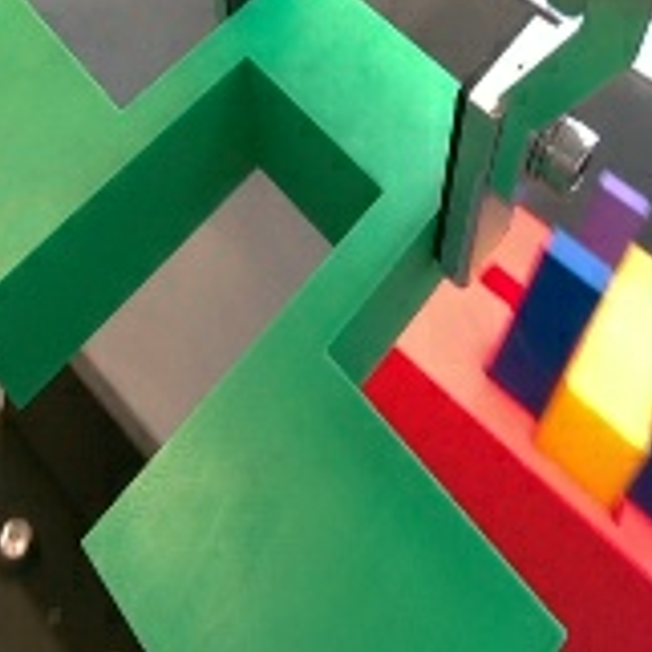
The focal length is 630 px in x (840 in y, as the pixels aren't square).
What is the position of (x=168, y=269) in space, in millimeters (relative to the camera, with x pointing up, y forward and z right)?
(24, 359, -90)

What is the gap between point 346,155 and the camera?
0.409 ft

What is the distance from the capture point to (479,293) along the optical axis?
0.359 meters

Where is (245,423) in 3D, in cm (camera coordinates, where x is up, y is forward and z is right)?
(-1.2, 10.4, -1.3)

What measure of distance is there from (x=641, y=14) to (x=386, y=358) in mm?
223

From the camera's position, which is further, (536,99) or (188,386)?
(188,386)

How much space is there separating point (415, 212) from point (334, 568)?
0.052 m

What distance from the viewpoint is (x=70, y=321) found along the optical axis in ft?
0.437

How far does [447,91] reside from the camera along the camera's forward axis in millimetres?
130

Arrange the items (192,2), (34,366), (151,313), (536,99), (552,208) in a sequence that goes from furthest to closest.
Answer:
(552,208), (192,2), (151,313), (34,366), (536,99)

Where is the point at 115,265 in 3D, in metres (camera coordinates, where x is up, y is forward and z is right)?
(0.010, 0.135, -0.045)

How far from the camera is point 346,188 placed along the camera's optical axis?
131 mm

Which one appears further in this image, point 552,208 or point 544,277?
point 552,208

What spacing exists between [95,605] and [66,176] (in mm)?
133

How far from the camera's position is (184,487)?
10.0 cm

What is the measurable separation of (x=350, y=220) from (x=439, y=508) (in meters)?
0.055

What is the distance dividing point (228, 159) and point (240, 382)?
55 millimetres

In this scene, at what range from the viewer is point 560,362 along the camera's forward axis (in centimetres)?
28.6

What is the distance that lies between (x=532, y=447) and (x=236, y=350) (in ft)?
0.501

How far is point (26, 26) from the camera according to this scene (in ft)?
0.450

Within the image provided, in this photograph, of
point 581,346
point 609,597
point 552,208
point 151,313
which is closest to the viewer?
point 609,597

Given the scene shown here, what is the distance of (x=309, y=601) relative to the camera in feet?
0.307
